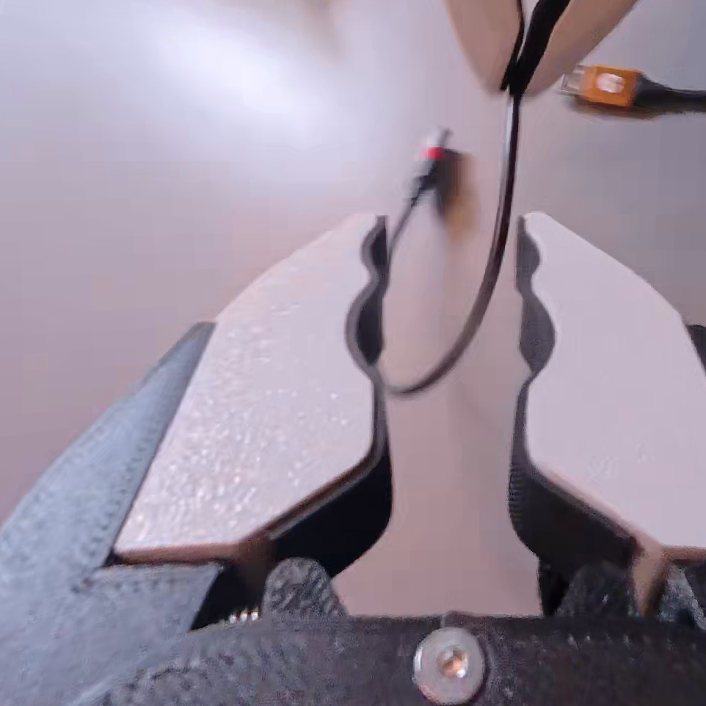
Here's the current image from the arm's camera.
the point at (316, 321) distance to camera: 9.7 centimeters
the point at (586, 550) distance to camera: 6.9 centimeters
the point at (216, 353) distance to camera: 9.3 centimeters
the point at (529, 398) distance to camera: 8.0 centimeters
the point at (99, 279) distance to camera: 29.6 centimeters
